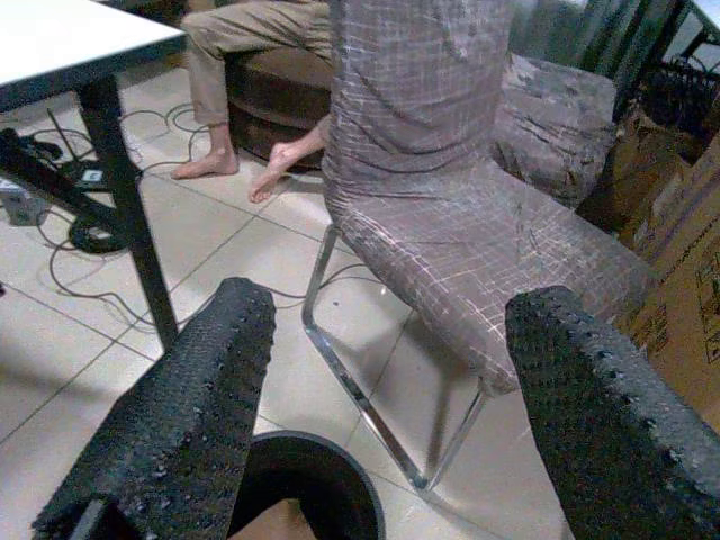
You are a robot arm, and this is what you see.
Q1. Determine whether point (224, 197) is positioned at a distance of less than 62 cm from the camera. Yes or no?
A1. No

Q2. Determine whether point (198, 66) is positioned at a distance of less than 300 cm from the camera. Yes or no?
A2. Yes

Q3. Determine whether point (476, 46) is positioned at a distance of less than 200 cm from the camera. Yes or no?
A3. Yes

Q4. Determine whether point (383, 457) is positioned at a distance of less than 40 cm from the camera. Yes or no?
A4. No

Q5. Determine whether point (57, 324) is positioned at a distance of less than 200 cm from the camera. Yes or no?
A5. Yes

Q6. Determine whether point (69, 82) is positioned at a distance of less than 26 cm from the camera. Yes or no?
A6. No

